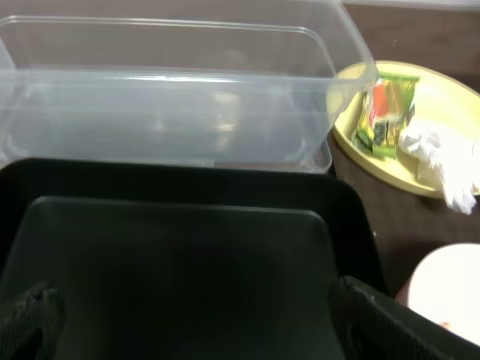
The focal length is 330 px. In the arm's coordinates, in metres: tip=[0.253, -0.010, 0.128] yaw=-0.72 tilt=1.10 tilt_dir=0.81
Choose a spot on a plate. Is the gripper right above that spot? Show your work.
Plate: at (452, 106)
Spot straight below the gripper: below the image
Error right in the image: about 0.295 m
Error up in the image: about 0.251 m
Image right, in the arm's axes = (cos(yaw), sin(yaw)) = (cos(-0.72), sin(-0.72)) = (0.752, -0.659)
Image up, in the arm's axes = (-sin(yaw), cos(yaw)) = (0.659, 0.752)
Move = error right * image right + error up * image up = 0.295 * (0.752, -0.659) + 0.251 * (0.659, 0.752) = (0.387, -0.006) m
Goal = tip + move = (0.253, -0.010) + (0.387, -0.006) = (0.640, -0.016) m
Distance to move = sqrt(0.387^2 + (-0.006)^2) = 0.387 m
Lined up (within 0.02 m)? 0.387 >= 0.02, so no
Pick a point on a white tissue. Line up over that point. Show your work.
White tissue: at (461, 163)
Spot straight below the gripper: below the image
Error right in the image: about 0.234 m
Error up in the image: about 0.146 m
Image right, in the arm's axes = (cos(yaw), sin(yaw)) = (cos(-0.72), sin(-0.72)) = (0.752, -0.659)
Image up, in the arm's axes = (-sin(yaw), cos(yaw)) = (0.659, 0.752)
Move = error right * image right + error up * image up = 0.234 * (0.752, -0.659) + 0.146 * (0.659, 0.752) = (0.272, -0.044) m
Goal = tip + move = (0.253, -0.010) + (0.272, -0.044) = (0.525, -0.054) m
Distance to move = sqrt(0.272^2 + (-0.044)^2) = 0.276 m
Lined up before the move (within 0.02 m)? 0.276 >= 0.02, so no
